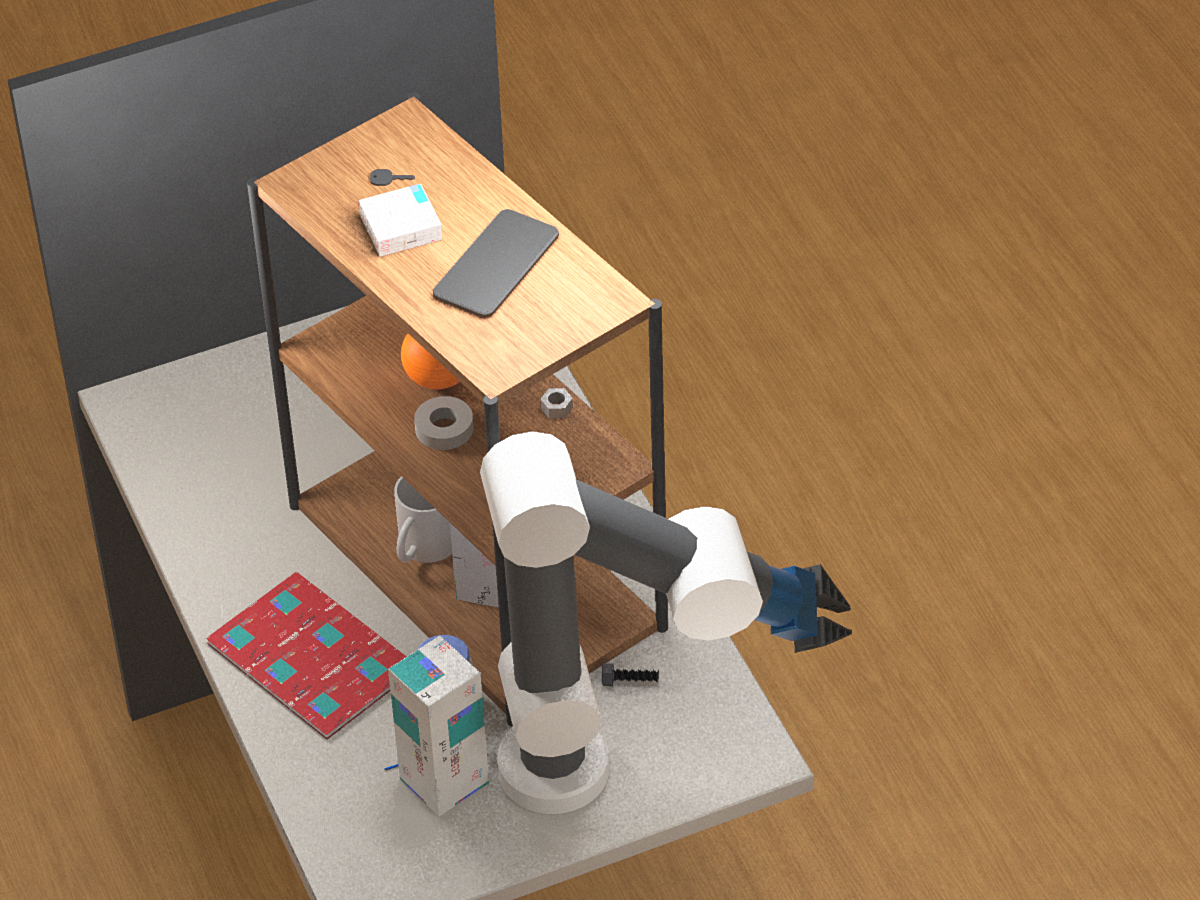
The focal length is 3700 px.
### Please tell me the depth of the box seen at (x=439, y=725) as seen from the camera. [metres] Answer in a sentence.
That's 4.14 meters.

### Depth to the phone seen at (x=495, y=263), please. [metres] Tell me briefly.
4.07 meters, roughly.

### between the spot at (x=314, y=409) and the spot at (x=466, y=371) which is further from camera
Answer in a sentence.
I think the spot at (x=314, y=409).

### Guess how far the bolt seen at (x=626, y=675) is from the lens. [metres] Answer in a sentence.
The camera is 4.36 meters from the bolt seen at (x=626, y=675).

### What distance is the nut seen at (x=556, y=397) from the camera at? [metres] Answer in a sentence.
It's about 4.30 meters away.

